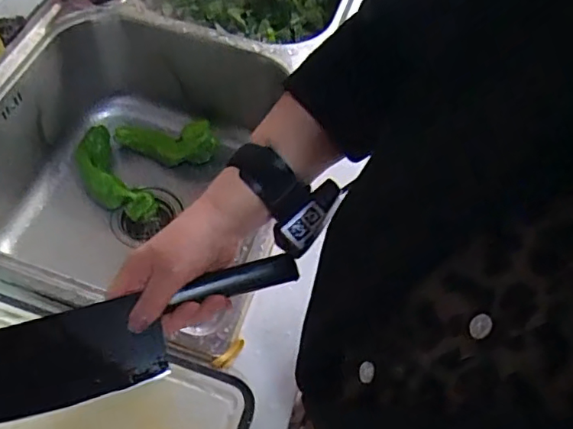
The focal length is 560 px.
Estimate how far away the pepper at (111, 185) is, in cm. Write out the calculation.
Opposite edges: (86, 132), (147, 220)
True span: about 16.8 cm
Apparent span = sqrt((147 - 86)^2 + (220 - 132)^2) = 107 px
Distance from the camera = focal length * true span / apparent span = 560 * 16.8 / 107 = 87.9 cm
